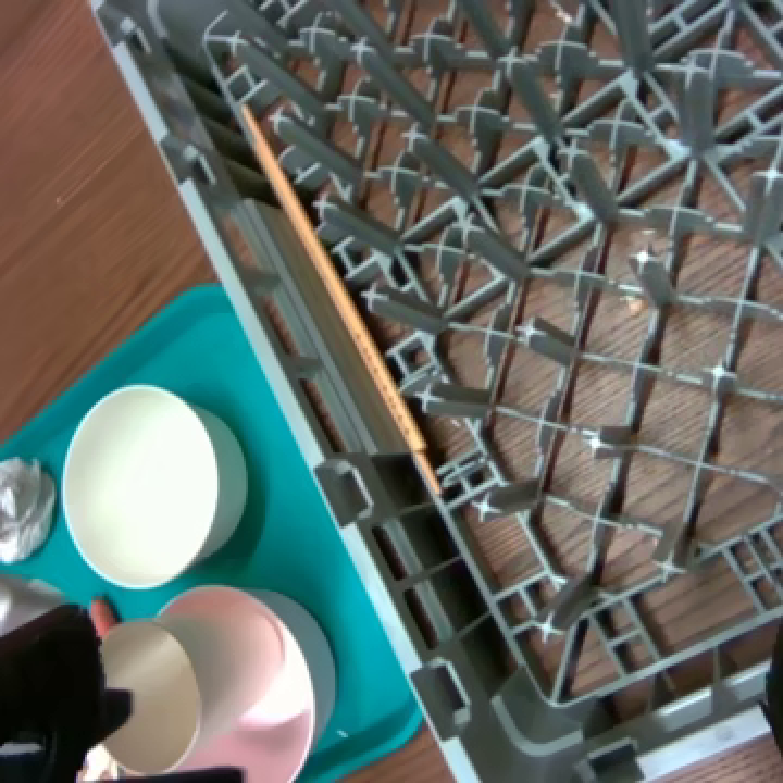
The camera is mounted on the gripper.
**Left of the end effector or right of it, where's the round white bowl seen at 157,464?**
Looks like left.

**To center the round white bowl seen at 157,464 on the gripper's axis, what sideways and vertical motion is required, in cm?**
It's 16.8 centimetres left and 14.7 centimetres down in the gripper's frame.

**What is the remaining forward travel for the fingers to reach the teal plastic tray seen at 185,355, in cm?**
36.1 centimetres in the pointing direction.

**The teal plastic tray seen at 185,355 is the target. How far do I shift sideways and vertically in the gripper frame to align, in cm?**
Go 16.6 centimetres left and 10.3 centimetres down.

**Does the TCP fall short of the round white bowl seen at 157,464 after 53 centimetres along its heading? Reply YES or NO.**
NO

